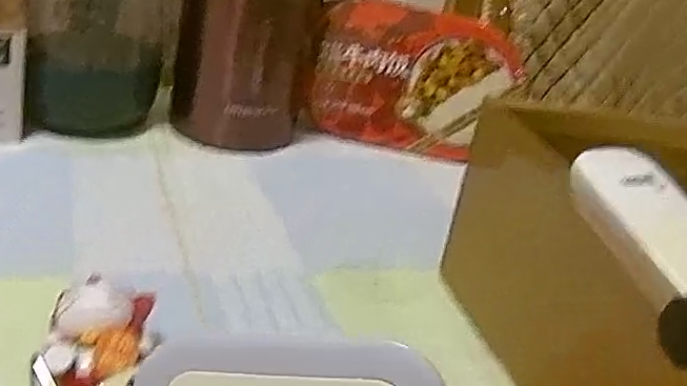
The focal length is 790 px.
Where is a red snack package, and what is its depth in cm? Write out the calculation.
Location: (406, 73)
Endpoints: (400, 150), (427, 10)
Span in pixels = √((427 − 400)² + (150 − 10)²) = 143 px
True span ≈ 12.8 cm
Depth = focal length × true span ÷ span in pixels = 790 × 12.8 ÷ 143 = 70.7 cm
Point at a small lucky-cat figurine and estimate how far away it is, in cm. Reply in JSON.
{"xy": [102, 320], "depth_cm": 36.1}
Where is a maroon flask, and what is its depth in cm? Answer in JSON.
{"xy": [249, 33], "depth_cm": 59.2}
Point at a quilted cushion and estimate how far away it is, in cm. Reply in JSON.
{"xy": [623, 26], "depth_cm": 78.4}
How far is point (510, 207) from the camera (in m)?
0.427
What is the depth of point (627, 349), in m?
0.329
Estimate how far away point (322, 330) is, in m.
0.448
